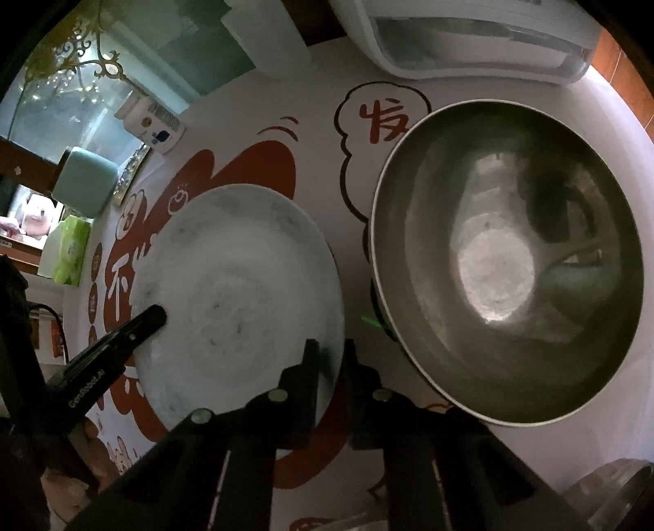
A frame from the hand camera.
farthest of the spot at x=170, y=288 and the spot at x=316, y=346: The spot at x=170, y=288
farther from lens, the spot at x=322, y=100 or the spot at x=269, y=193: The spot at x=322, y=100
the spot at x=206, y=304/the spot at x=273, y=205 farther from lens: The spot at x=206, y=304
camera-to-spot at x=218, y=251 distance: 165 millimeters
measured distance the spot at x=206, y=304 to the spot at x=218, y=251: 39 millimeters
